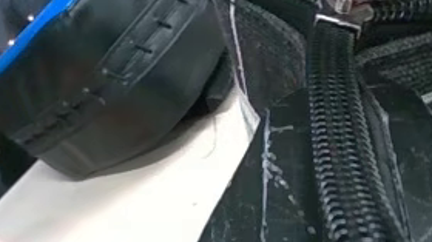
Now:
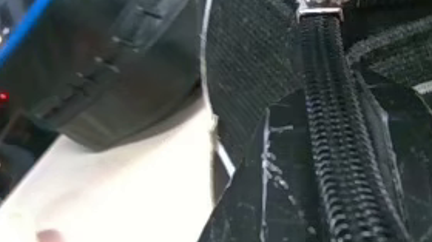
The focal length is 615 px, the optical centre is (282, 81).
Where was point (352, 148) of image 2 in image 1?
on the gripper
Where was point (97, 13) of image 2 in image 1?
[89, 43]
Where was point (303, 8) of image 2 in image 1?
moved
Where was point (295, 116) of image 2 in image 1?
on the gripper
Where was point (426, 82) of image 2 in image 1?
moved
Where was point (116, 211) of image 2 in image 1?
out of view
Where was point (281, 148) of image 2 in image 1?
on the gripper
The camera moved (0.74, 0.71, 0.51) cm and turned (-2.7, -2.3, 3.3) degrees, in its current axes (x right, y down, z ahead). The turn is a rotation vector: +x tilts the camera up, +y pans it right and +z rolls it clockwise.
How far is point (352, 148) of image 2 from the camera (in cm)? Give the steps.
Same point in image 1: it moves with the camera, so can't triangulate
Estimated depth: about 6.7 cm
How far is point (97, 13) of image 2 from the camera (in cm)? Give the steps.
Same point in image 1: (89, 43)
Lens distortion: small
With the camera's turn undone = (89, 43) rotated by (2.7, 2.3, -3.3) degrees = (112, 25)
Parallax in x = 112 - 97 = 15 px
Pixels from centre = 112 - 282 = -170 px
Depth = (focal length * move right - pixels from centre * move ahead) / parallax = (615 * 0.74 - (-170) * 0.51) / 15 = (455.1 - (-86.7)) / 15 = 541.8 / 15 = 36.1 cm
